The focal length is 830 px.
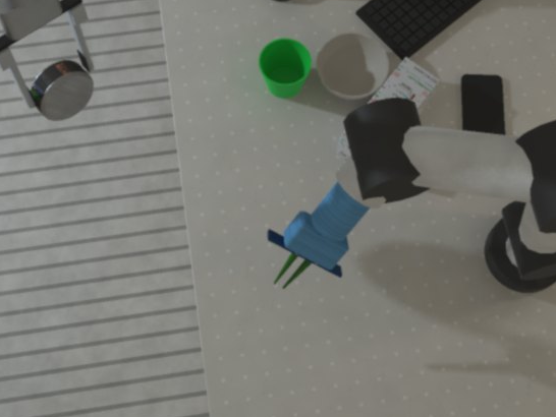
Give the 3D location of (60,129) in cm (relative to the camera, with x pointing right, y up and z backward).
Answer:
(-59.8, 21.7, -230.8)

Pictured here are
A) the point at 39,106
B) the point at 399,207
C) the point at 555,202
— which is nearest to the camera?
the point at 555,202

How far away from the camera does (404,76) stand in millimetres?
1424

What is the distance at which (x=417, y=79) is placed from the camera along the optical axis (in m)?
1.42

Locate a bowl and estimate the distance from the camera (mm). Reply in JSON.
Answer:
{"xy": [352, 65], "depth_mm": 1504}

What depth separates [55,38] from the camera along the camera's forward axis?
2.40 m

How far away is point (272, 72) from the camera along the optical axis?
59.01 inches

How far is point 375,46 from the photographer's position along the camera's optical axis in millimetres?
1476

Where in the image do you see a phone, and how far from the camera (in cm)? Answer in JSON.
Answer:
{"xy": [483, 104], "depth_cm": 147.7}

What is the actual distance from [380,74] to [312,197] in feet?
0.84

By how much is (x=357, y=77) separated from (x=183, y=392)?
98.5 centimetres

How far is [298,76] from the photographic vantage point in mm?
1497

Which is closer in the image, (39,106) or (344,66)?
(39,106)

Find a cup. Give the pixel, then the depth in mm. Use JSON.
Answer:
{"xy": [284, 66], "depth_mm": 1501}

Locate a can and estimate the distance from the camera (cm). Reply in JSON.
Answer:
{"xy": [62, 90], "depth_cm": 114.2}

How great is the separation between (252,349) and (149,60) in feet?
4.14

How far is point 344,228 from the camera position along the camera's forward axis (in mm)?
1165

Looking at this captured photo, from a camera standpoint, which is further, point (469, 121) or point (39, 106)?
point (469, 121)

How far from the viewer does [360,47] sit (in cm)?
149.4

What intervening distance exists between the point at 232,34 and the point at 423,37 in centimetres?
34.6

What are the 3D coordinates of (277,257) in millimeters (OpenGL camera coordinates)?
(-1, -83, -1394)
